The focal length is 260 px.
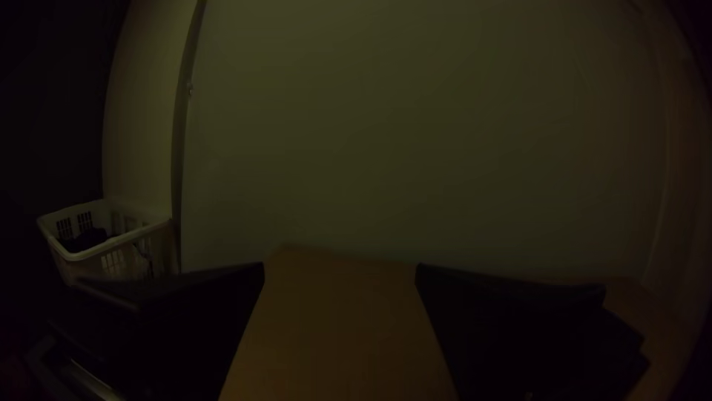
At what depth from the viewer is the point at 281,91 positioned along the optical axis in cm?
58.4

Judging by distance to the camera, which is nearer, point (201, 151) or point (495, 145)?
point (495, 145)

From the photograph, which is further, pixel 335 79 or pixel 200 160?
pixel 200 160

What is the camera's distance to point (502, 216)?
54.1 centimetres

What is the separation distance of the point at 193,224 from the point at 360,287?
56.5 cm

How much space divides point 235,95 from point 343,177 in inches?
14.51

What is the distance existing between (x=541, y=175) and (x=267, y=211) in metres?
0.720

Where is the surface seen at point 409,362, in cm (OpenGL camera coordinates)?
(8.5, -19.4, -26.2)

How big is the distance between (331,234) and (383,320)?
30.4 centimetres

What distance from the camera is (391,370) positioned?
0.813ft

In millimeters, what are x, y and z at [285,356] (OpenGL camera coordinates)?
(-64, -180, -258)

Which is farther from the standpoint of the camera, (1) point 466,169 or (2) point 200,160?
(2) point 200,160

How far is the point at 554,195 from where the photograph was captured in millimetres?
501

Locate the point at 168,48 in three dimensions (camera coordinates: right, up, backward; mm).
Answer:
(-589, 534, -612)

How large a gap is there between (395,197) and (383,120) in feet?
0.583

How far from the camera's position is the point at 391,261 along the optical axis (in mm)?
562

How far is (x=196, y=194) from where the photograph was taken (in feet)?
2.236

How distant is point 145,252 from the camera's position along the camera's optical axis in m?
0.614

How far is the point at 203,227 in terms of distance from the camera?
69.8cm

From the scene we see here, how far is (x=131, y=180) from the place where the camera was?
0.747 m

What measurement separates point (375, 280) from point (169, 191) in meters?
0.699
